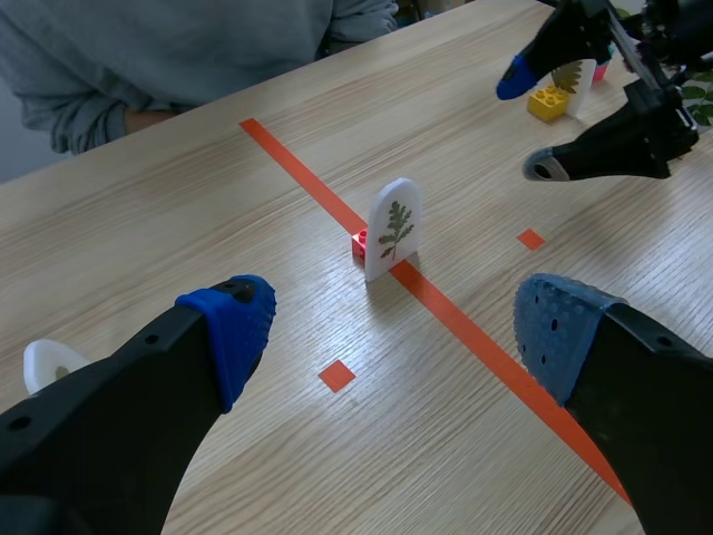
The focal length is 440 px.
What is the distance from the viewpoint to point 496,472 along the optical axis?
0.921ft

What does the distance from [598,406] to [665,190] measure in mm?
442

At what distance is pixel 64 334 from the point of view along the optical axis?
1.140 ft

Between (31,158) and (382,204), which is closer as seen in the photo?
(382,204)

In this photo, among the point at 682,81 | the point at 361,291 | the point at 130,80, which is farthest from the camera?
the point at 130,80

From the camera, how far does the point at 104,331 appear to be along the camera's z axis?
1.145ft

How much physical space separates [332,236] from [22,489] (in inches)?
14.03

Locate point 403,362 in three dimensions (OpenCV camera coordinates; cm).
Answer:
(3.2, 6.4, 32.8)

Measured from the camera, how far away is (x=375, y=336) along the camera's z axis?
1.124 ft

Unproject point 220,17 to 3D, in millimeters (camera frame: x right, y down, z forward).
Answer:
(-165, -305, 507)

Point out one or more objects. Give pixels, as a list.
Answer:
- red brick (359, 244)

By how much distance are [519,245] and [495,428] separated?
0.173m

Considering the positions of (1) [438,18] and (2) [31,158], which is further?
(2) [31,158]

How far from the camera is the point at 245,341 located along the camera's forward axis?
110 millimetres

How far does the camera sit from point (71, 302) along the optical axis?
0.367 m

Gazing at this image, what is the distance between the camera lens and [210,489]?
27.7 cm

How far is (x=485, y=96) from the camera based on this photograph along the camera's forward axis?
544mm

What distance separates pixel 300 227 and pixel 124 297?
16.3 cm
